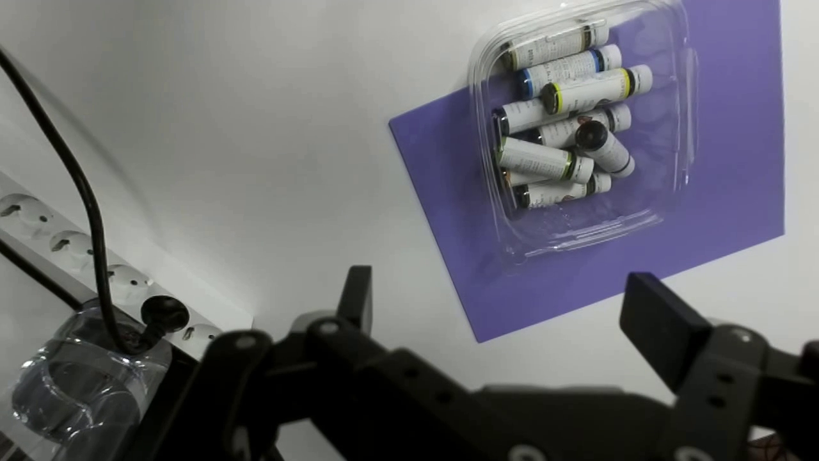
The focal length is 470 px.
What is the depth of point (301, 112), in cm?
38.0
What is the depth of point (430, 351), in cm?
50.3
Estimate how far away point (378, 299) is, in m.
0.47
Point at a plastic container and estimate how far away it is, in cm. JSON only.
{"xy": [641, 24], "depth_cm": 37.5}
